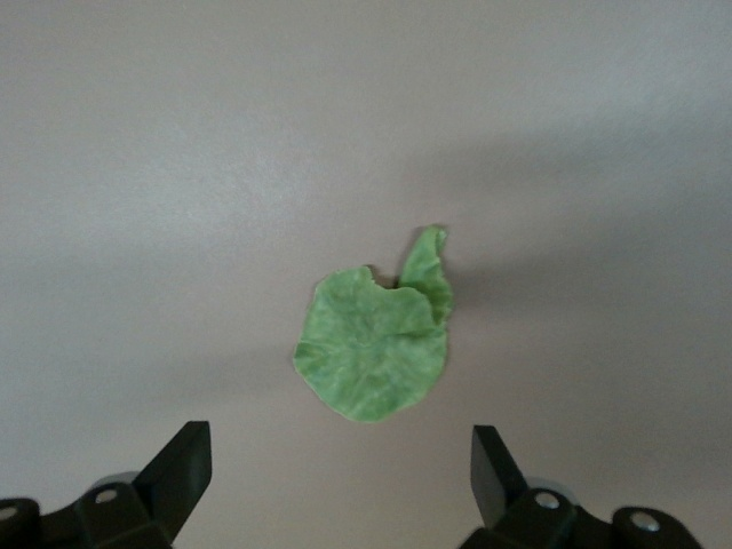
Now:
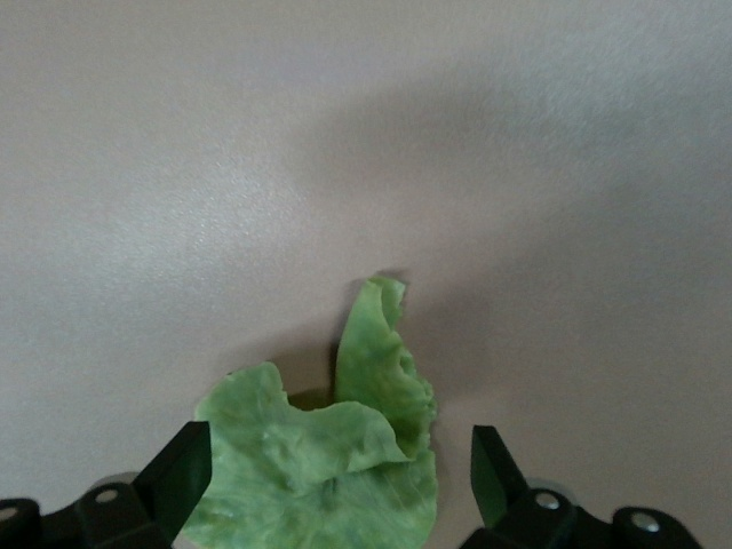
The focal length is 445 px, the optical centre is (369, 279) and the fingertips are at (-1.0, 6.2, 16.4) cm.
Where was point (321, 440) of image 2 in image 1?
[389, 308]
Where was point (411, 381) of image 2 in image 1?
[443, 283]
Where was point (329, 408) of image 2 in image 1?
[398, 290]
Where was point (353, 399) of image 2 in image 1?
[411, 286]
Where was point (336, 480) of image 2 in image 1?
[389, 340]
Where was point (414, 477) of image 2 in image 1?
[434, 344]
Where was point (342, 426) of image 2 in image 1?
[402, 301]
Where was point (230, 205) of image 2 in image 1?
[356, 179]
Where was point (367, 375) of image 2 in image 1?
[419, 277]
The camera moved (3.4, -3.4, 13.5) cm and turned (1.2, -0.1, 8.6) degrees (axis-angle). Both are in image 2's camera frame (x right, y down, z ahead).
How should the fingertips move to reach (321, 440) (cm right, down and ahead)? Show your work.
In image 1: (389, 308)
Lens distortion: small
With the camera's turn undone = (389, 308) rotated by (-1.2, 0.1, -8.6) degrees = (395, 314)
Shift in y = 314 - 440 = -126 px
Pixels from centre = 314 - 279 = 35 px
Depth = (focal length * move down - pixels from centre * move ahead) / shift = (445 * (-3.4) - 35 * 13.5) / (-126) = (-1513 - 472.5) / (-126) = -1985.5 / (-126) = 15.8 cm
Right of the camera = (x - centre x) * depth / focal length = (321 - 369) * 15.8 / 445 = -1.7 cm
Down from the camera = (y - centre y) * depth / focal length = (440 - 279) * 15.8 / 445 = 5.7 cm
Offset = (right, down, depth) - fingertips = (-1.7, 5.7, 15.8) - (-1.0, 6.2, 16.4) = (-0.7, -0.5, -0.6) cm
Between the fingers? yes
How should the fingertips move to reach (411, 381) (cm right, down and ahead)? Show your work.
In image 1: (443, 283)
Lens distortion: small
With the camera's turn undone = (443, 283) rotated by (-1.2, 0.1, -8.6) degrees = (444, 281)
Shift in y = 281 - 381 = -100 px
Pixels from centre = 281 - 279 = 2 px
Depth = (focal length * move down - pixels from centre * move ahead) / shift = (445 * (-3.4) - 2 * 13.5) / (-100) = (-1513 - 27) / (-100) = -1540 / (-100) = 15.4 cm
Right of the camera = (x - centre x) * depth / focal length = (411 - 369) * 15.4 / 445 = 1.5 cm
Down from the camera = (y - centre y) * depth / focal length = (381 - 279) * 15.4 / 445 = 3.5 cm
Offset = (right, down, depth) - fingertips = (1.5, 3.5, 15.4) - (-1.0, 6.2, 16.4) = (2.5, -2.7, -1.0) cm
Between the fingers? no
